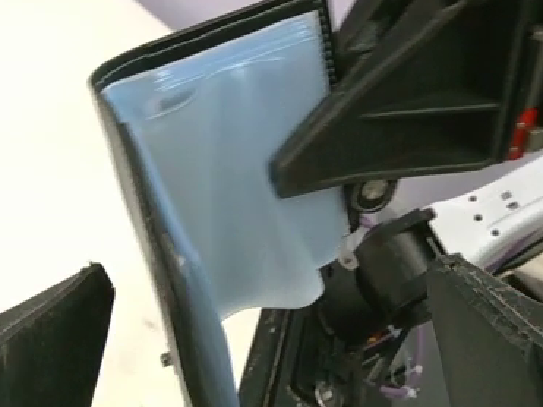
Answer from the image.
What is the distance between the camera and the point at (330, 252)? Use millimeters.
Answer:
The camera is 216 mm from the point at (330, 252).
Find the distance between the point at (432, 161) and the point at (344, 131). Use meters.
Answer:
Approximately 0.038 m.
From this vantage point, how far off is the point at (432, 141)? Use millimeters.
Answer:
203 mm from the camera.
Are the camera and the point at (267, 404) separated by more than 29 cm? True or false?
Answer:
True
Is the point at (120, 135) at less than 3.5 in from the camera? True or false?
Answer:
False
